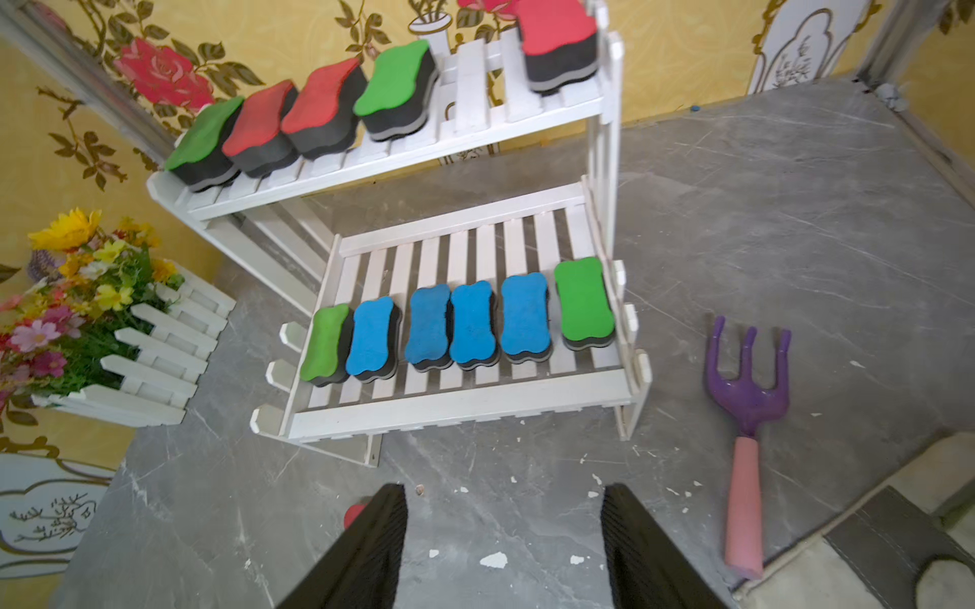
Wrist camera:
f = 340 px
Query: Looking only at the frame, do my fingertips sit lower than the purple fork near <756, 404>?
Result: Yes.
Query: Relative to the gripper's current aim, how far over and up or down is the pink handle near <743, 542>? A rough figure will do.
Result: Adjust 0.20 meters right and 0.19 meters down.
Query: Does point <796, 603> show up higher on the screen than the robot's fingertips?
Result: No.
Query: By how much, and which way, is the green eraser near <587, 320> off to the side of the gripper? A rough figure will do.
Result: That's 0.07 meters right.
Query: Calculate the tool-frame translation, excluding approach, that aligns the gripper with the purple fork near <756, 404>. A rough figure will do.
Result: Go 0.25 meters right and 0.14 meters down.
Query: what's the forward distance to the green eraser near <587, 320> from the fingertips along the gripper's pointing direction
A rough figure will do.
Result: 0.16 meters from the fingertips.
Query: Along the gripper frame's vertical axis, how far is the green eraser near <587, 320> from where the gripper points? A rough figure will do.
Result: Go 0.04 meters down.
